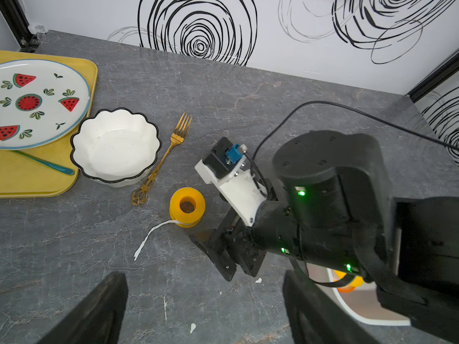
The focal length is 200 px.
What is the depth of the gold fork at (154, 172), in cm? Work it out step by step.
Actual size ≈ 21.6 cm
Endpoints: (134, 205), (190, 116)
Size in pixels = sqrt((190 - 134)^2 + (205 - 116)^2) = 105 px
Depth = focal length * actual size / size in pixels = 200 * 21.6 / 105 = 41.1 cm
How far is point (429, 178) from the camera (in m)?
0.519
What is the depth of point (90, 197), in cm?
33.3
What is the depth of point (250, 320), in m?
0.295
